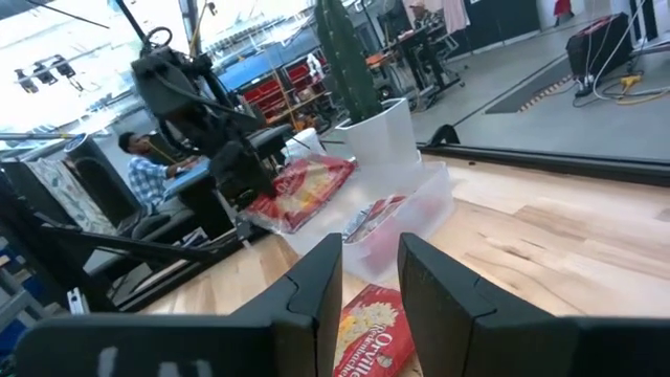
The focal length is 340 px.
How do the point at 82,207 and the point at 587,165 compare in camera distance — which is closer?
the point at 587,165

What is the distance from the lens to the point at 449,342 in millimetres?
68

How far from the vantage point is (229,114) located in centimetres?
50.1

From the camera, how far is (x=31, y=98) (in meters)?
3.450

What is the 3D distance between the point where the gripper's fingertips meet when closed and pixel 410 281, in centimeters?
2.1

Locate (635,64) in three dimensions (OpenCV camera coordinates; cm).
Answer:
(199.4, -85.7, 229.7)

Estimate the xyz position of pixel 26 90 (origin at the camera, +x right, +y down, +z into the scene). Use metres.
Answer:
(-3.181, -1.014, 3.426)

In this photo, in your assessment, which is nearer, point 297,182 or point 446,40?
point 297,182

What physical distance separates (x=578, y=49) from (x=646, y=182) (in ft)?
8.170

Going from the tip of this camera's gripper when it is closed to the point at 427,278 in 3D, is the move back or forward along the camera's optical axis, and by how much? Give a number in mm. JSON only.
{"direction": "back", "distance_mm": 30}

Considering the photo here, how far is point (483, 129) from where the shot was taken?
251.5 centimetres

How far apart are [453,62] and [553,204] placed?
4.117 m

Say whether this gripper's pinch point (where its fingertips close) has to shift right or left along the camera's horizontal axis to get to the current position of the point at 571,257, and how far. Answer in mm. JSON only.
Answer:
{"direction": "right", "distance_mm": 201}

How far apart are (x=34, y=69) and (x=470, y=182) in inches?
179.76

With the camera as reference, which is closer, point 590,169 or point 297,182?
point 590,169

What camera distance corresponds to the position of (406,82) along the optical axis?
145.48 inches

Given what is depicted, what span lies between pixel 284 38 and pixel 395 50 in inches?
52.95

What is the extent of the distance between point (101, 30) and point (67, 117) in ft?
3.264

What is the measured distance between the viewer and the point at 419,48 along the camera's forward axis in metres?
3.624

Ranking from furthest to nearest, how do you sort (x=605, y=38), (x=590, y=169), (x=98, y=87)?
(x=98, y=87) > (x=605, y=38) > (x=590, y=169)

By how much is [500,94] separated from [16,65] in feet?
15.164

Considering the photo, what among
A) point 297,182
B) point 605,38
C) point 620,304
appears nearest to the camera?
point 620,304

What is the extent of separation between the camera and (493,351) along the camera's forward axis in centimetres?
5.3

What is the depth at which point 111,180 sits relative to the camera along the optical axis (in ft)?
4.231

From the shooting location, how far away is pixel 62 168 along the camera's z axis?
2782 millimetres

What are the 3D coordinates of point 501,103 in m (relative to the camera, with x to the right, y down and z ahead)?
(1.289, -0.705, 2.738)

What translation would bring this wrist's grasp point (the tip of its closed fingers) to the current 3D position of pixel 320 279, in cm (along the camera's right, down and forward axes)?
(-1.5, 0.1, -3.5)
